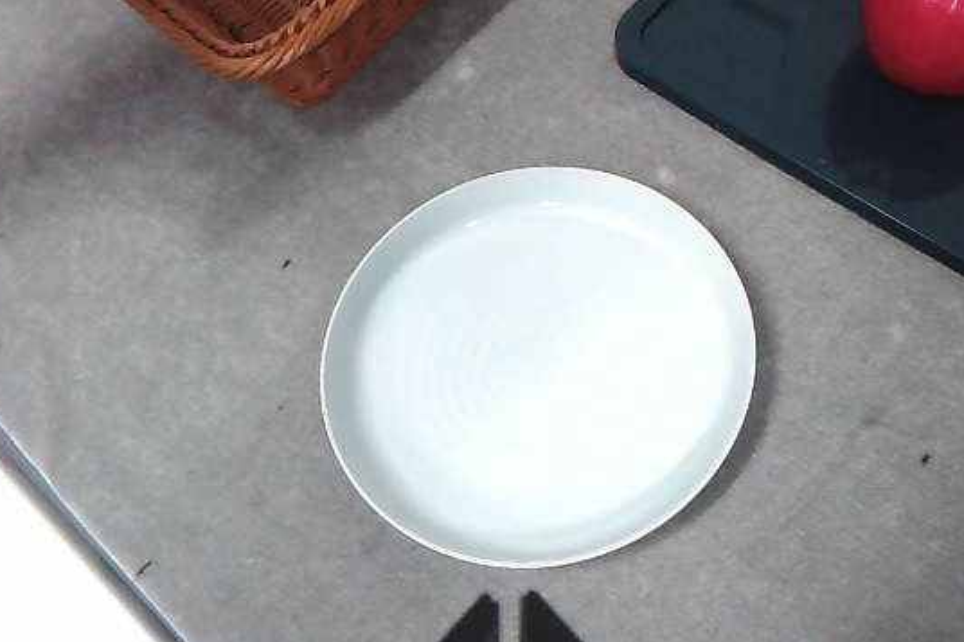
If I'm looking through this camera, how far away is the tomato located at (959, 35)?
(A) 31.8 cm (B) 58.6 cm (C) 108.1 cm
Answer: A
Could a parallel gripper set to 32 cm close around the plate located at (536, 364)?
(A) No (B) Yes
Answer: B
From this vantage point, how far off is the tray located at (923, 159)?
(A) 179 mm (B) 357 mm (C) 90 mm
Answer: B
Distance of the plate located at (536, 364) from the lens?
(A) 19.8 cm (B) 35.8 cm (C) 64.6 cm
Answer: B
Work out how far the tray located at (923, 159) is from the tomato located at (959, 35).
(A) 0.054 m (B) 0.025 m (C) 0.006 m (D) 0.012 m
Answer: A
